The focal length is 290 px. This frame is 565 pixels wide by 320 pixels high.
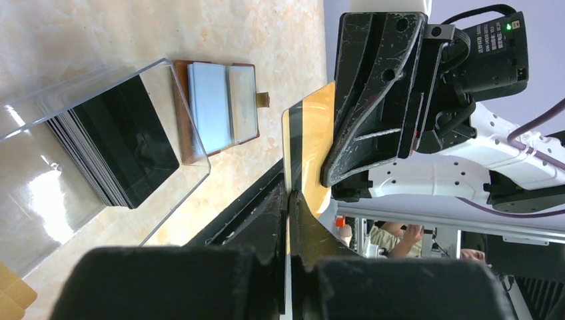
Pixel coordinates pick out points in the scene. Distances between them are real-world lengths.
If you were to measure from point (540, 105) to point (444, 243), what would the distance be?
55.1 centimetres

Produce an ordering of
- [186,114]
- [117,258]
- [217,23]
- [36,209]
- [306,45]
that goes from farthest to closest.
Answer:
[306,45] > [217,23] > [186,114] > [36,209] > [117,258]

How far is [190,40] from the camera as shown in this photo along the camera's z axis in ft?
0.963

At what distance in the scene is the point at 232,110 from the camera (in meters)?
0.353

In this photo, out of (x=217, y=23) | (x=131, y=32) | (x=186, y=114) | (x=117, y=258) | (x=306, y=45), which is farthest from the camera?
(x=306, y=45)

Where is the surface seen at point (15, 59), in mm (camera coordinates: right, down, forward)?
(-156, -58, 164)

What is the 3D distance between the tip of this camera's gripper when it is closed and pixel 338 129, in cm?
5.9

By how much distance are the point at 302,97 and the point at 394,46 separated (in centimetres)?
44.0

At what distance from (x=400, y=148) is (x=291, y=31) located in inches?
16.21

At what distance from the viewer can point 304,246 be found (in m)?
0.076

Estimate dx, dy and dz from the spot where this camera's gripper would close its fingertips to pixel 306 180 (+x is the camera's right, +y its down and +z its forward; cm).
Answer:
(1.0, -0.9, 0.4)

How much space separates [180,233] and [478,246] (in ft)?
3.439

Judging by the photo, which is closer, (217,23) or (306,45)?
(217,23)

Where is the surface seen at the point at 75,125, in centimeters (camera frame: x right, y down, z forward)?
(-12.5, -2.1, 16.8)

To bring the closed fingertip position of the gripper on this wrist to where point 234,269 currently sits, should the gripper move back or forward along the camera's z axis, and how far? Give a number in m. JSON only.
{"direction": "back", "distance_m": 0.117}

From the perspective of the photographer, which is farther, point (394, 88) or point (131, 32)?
point (131, 32)

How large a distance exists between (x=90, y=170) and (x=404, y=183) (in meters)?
0.477

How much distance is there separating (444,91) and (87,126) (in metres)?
0.307

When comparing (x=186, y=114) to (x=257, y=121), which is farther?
(x=257, y=121)

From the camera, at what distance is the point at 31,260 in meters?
0.176

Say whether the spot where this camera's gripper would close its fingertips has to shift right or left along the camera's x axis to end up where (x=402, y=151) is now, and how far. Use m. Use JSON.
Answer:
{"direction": "right", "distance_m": 0.086}

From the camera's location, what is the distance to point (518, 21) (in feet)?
0.729

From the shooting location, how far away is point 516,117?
27.62 inches

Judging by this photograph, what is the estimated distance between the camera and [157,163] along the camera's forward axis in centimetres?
22.2

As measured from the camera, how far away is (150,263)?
32mm

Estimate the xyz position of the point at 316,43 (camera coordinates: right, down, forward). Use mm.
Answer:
(71, -283, 695)

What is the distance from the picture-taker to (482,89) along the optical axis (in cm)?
25.0
